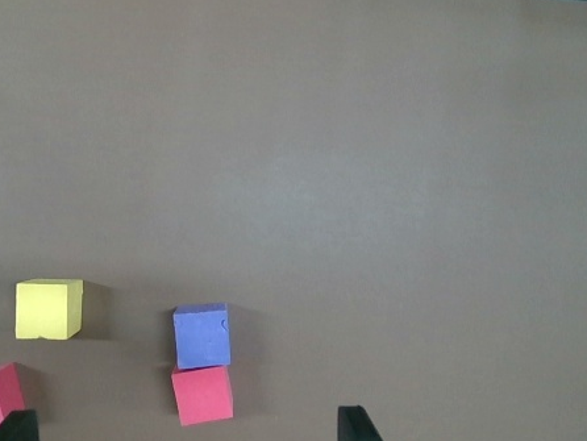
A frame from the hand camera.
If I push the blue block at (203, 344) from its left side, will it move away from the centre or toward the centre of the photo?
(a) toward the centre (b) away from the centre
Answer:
a
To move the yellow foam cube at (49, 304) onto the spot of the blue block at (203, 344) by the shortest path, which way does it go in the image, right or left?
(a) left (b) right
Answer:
b
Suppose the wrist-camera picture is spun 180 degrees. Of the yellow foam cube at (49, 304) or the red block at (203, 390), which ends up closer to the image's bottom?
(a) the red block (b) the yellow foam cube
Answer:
b
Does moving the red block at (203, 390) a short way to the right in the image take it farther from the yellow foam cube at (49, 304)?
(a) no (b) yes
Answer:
b
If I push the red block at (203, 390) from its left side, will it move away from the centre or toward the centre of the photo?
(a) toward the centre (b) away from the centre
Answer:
a
